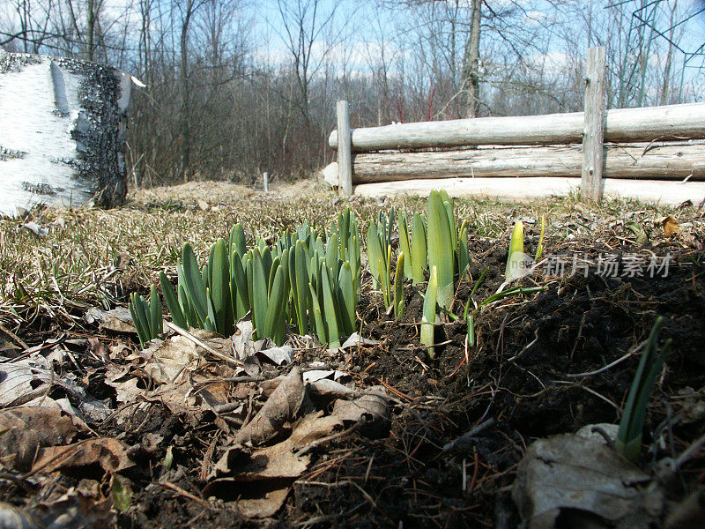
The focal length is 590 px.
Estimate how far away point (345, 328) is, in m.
0.538
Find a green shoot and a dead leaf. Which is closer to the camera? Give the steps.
Green shoot: pixel (641, 393), depth ≈ 31.0 cm
Dead leaf: pixel (267, 468), depth ≈ 39.2 cm
Depths: 31.0 < 39.2
Answer: green shoot
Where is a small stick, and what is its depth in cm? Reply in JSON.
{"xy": [202, 344], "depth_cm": 50.5}
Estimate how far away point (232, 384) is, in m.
0.474
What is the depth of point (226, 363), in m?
0.503
